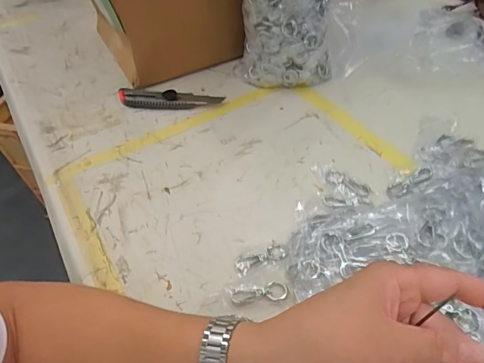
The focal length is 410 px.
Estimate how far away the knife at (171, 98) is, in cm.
64.6
